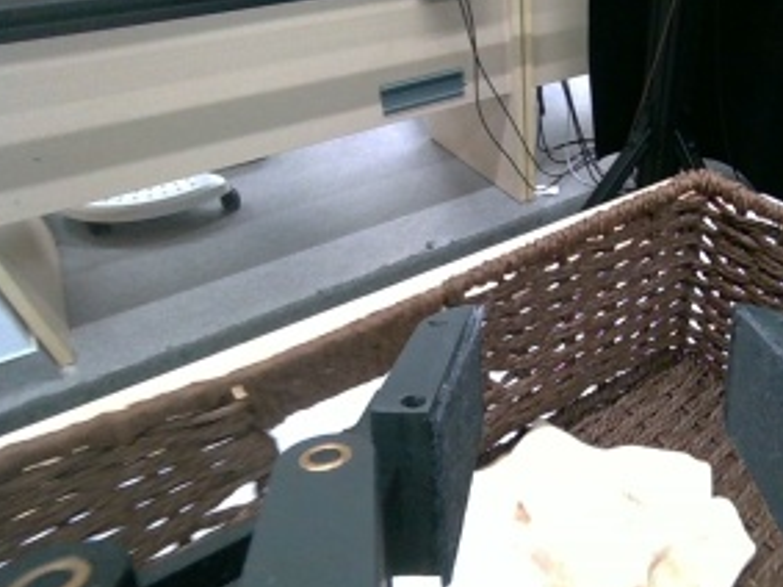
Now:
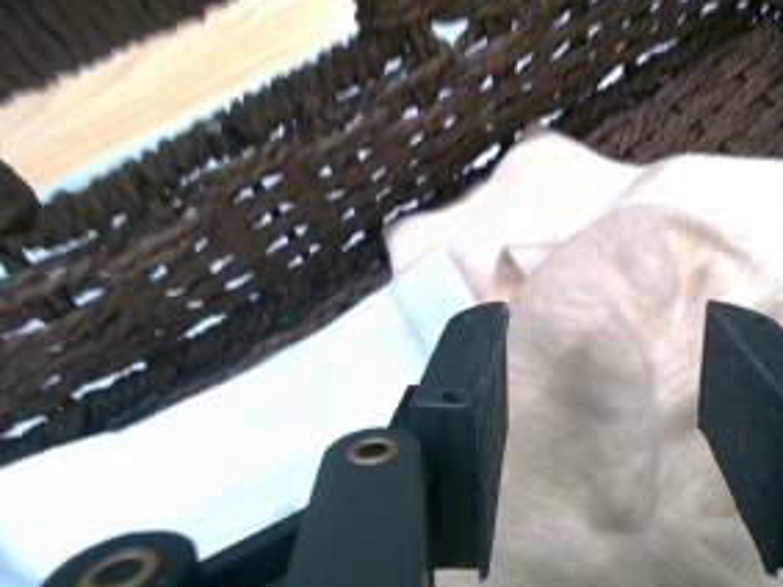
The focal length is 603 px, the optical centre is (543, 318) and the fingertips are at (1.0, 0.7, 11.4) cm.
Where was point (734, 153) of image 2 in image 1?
[661, 445]
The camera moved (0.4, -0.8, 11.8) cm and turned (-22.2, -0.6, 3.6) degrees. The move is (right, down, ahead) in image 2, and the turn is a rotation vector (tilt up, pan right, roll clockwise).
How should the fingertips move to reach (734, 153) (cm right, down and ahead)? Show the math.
Match in image 1: (661, 445)
Lens distortion: small
Corrected for the turn = (661, 445) rotated by (22.2, 0.6, -3.6) degrees = (668, 201)
Shift in x = 668 − 734 = -66 px
Pixels from centre = 668 − 543 = 125 px
Depth = (focal length × move right − pixels from centre × move ahead) ÷ shift = (603 × 0.4 − 125 × 11.8) ÷ (-66) = (241.2 − 1475) ÷ (-66) = -1233.8 ÷ (-66) = 18.7 cm
Right of the camera = (x − centre x) × depth ÷ focal length = (734 − 543) × 18.7 ÷ 603 = 5.9 cm
Down from the camera = (y − centre y) × depth ÷ focal length = (153 − 318) × 18.7 ÷ 603 = -5.1 cm
Offset = (right, down, depth) − fingertips = (5.9, -5.1, 18.7) − (1.0, 0.7, 11.4) = (4.9, -5.8, 7.3) cm
Between the fingers? no
